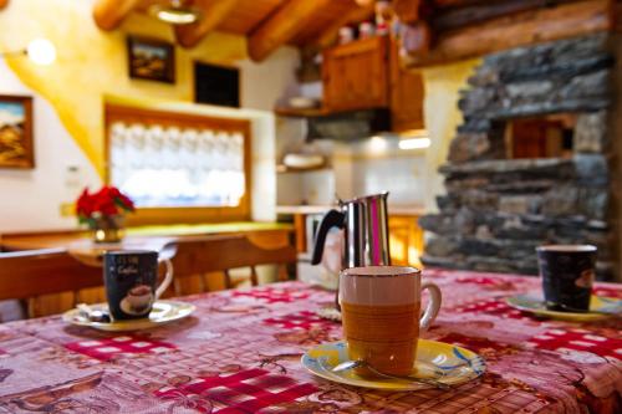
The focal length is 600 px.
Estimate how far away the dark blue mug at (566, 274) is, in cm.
97.9
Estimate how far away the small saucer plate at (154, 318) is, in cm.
97.9
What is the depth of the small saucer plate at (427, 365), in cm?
67.4
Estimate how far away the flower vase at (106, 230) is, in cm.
287.5
